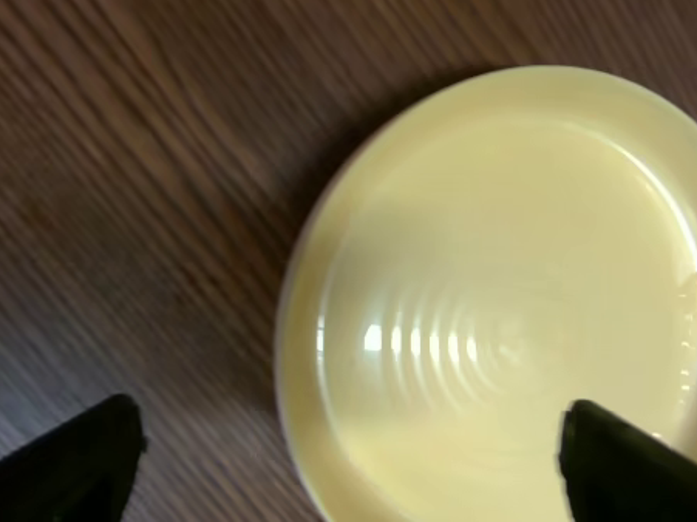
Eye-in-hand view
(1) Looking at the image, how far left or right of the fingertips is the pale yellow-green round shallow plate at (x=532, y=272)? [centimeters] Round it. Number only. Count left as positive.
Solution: -7
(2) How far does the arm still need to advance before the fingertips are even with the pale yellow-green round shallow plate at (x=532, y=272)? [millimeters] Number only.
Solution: 103
